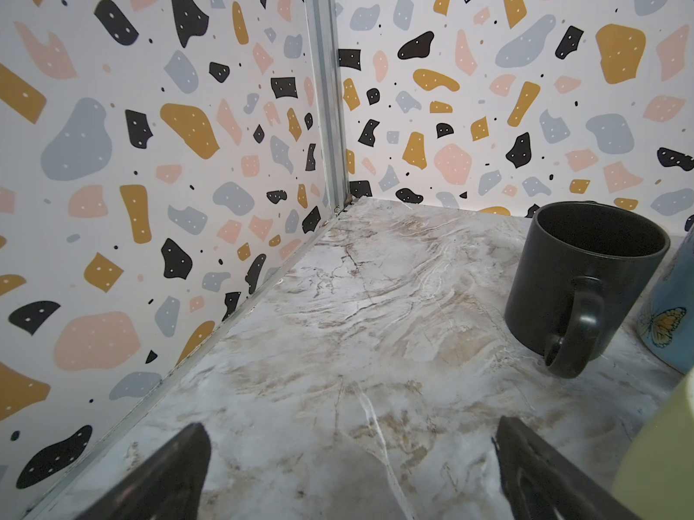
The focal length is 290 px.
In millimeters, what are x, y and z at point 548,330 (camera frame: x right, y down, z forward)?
(160, 53, 225)

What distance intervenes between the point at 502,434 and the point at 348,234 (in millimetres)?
357

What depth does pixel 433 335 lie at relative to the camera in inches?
10.50

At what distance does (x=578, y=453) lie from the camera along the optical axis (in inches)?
7.06

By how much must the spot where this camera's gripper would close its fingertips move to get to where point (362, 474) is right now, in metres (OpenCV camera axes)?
(0.009, 0.074, 0.091)

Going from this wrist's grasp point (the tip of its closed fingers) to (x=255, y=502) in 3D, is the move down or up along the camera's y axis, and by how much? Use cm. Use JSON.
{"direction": "down", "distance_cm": 8.6}

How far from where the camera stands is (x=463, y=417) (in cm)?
20.5

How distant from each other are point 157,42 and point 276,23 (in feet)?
0.556

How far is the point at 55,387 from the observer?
23.7 cm

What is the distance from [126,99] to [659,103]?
558 millimetres

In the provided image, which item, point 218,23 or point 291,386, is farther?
point 218,23

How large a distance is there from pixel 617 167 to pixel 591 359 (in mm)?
289

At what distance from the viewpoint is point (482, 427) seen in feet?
0.651

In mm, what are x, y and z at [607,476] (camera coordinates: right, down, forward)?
(159, 123, 168)

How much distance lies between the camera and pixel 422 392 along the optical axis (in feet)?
0.734

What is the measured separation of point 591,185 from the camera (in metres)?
0.404

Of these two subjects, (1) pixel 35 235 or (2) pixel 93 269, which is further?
(2) pixel 93 269

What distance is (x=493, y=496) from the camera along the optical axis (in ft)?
0.546

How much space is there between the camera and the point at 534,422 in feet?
0.646

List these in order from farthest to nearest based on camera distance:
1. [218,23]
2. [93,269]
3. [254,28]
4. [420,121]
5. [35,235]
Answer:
1. [420,121]
2. [254,28]
3. [218,23]
4. [93,269]
5. [35,235]

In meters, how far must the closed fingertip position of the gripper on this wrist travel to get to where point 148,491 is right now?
0.054

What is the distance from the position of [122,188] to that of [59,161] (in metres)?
0.043

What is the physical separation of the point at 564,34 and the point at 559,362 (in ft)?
1.204

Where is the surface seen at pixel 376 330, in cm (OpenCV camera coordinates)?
(2.9, 6.5, 27.9)

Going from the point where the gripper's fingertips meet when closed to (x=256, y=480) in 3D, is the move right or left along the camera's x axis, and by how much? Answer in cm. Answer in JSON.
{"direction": "left", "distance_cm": 6.0}

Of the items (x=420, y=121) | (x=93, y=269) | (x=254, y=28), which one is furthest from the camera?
(x=420, y=121)
